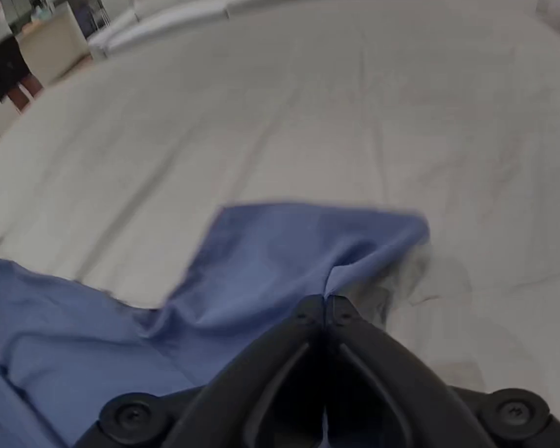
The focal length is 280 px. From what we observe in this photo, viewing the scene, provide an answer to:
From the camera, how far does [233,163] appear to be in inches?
11.25

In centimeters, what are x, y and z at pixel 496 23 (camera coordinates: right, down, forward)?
(43.6, -40.1, 34.3)

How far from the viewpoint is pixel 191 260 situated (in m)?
0.22

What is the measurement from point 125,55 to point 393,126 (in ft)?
3.07

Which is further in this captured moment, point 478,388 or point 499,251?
point 499,251

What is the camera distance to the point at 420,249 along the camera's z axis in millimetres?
189

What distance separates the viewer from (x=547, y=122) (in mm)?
202

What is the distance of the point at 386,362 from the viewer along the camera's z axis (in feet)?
0.24

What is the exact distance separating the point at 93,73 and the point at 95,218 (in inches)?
31.91

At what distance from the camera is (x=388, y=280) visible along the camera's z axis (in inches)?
7.06

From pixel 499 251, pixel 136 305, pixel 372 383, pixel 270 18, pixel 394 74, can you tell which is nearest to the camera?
pixel 372 383

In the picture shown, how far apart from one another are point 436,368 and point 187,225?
0.23 meters

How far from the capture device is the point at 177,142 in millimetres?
335

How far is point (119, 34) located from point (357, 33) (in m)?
2.50

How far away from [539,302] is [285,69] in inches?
16.37

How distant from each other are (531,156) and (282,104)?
0.29 m

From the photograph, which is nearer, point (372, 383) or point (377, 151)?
point (372, 383)

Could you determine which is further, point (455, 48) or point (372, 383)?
point (455, 48)

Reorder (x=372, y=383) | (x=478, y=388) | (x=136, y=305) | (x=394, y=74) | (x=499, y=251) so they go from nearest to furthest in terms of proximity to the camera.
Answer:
(x=372, y=383) → (x=478, y=388) → (x=499, y=251) → (x=136, y=305) → (x=394, y=74)

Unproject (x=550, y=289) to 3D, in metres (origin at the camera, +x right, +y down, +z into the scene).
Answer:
(0.197, 0.060, 0.138)

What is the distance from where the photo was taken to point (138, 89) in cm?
48.7

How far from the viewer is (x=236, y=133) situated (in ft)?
1.02

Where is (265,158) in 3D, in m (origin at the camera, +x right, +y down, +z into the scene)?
(-0.015, -0.066, 0.278)
